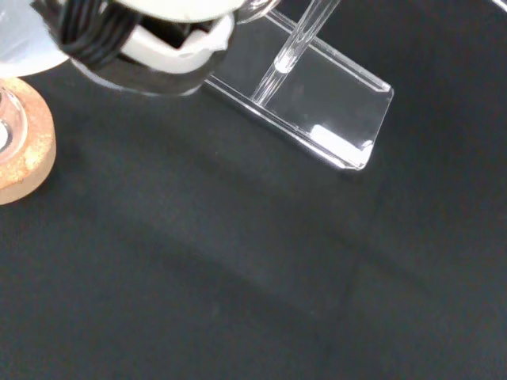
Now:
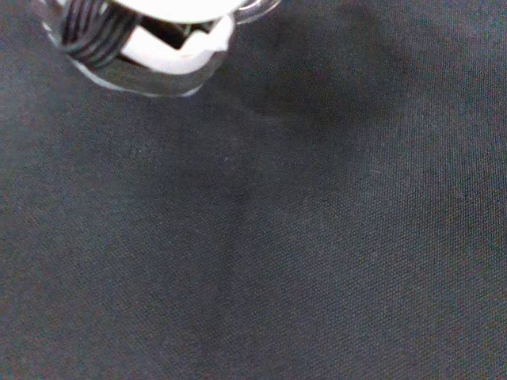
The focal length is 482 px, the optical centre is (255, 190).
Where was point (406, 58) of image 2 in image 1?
[394, 334]
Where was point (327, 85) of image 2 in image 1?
[359, 341]
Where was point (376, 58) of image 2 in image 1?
[381, 331]
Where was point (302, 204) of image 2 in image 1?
out of view
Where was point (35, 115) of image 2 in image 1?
[239, 332]
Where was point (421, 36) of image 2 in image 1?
[402, 323]
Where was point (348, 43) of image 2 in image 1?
[372, 320]
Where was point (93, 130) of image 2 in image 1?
[261, 344]
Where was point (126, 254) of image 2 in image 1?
out of view
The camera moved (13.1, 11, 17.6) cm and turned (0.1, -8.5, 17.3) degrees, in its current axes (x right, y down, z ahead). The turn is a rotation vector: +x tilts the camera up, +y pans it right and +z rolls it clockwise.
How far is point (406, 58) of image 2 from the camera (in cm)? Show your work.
In image 1: (394, 334)
Lens distortion: small
Without the rotation = (394, 334) rotated by (-0.1, 8.5, -17.3) degrees = (515, 282)
Shift in y = 282 - 58 = 224 px
Pixels from centre = 282 - 190 = 92 px
Depth = (focal length * move down - pixels from centre * move ahead) / shift = (482 * 11 - 92 * 17.6) / 224 = (5302 - 1619.2) / 224 = 3682.8 / 224 = 16.4 cm
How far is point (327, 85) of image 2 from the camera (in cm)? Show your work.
In image 1: (359, 341)
Lens distortion: small
Without the rotation = (359, 341) rotated by (-0.1, 8.5, -17.3) degrees = (479, 299)
Shift in y = 299 - 85 = 214 px
Pixels from centre = 299 - 190 = 109 px
Depth = (focal length * move down - pixels from centre * move ahead) / shift = (482 * 11 - 109 * 17.6) / 214 = (5302 - 1918.4) / 214 = 3383.6 / 214 = 15.8 cm
